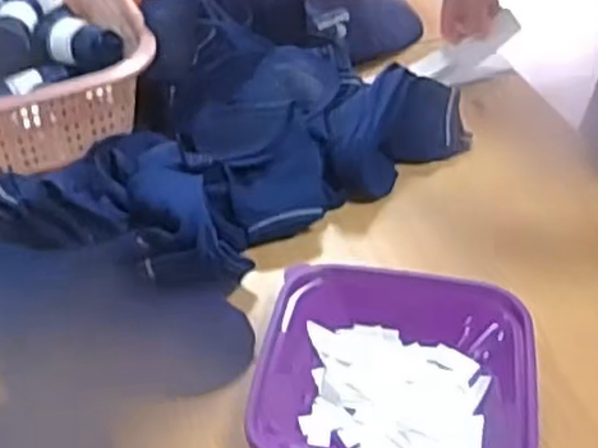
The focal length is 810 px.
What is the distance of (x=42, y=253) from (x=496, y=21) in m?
0.56

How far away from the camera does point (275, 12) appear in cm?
88.2

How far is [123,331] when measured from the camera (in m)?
0.61

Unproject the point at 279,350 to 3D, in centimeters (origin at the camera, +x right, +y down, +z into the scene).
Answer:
(-1.4, 9.1, 58.3)

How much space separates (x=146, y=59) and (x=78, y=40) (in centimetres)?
10.6

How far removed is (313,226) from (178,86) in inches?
8.43

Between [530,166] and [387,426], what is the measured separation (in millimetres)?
364

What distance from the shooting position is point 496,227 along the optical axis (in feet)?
2.50

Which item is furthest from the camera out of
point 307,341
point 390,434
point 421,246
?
point 421,246

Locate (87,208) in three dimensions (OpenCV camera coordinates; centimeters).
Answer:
(-16.5, -1.2, 62.7)

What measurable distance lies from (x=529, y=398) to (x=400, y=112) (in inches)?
13.84

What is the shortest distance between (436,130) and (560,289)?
0.21 m

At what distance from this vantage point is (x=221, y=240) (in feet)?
2.23

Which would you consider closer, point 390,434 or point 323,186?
point 390,434

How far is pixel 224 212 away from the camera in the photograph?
697 mm

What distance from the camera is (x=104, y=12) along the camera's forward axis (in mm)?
953

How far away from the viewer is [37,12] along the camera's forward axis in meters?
0.97

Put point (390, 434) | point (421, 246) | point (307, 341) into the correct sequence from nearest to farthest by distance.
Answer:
point (390, 434) → point (307, 341) → point (421, 246)

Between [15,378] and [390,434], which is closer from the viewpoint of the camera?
[390,434]

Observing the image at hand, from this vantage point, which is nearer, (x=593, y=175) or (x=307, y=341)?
(x=307, y=341)

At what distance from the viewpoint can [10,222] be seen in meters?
0.66

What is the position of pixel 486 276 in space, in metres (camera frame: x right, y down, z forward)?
(0.164, 0.046, 0.710)

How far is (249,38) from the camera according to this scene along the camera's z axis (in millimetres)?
858
